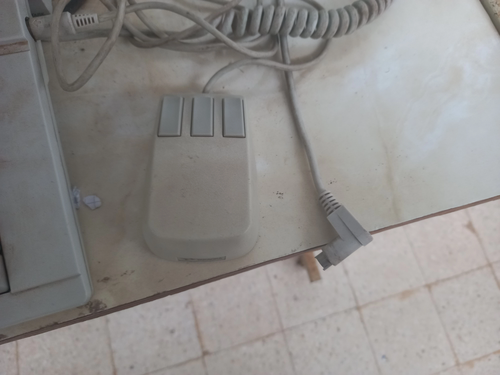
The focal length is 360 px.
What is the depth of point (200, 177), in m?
0.186
